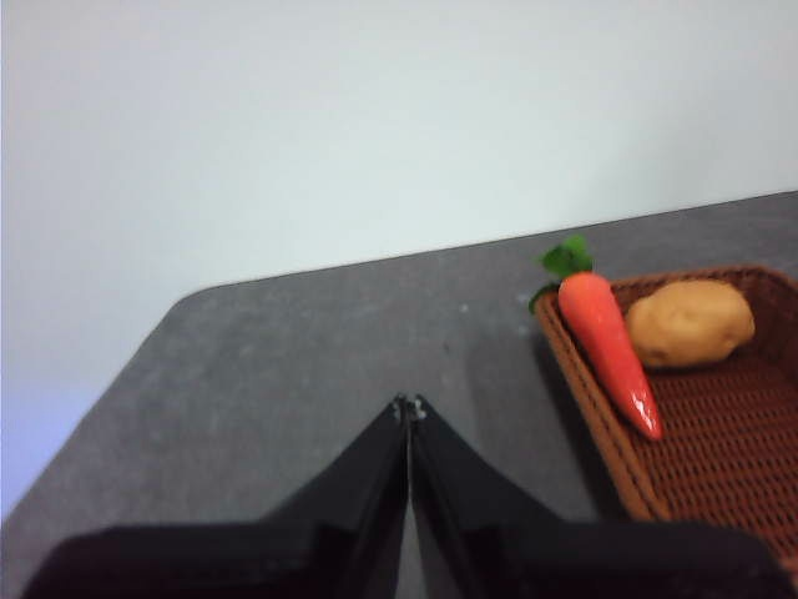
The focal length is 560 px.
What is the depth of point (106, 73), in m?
0.646
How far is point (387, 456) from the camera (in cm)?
9.9
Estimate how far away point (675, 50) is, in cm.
67.2
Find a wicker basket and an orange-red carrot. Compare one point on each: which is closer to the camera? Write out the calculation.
Wicker basket: pixel (698, 463), depth ≈ 34.1 cm
Orange-red carrot: pixel (607, 350), depth ≈ 39.1 cm
Comparison: 34.1 < 39.1
Closer: wicker basket
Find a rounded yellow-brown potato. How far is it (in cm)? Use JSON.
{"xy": [691, 321], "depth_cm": 39.5}
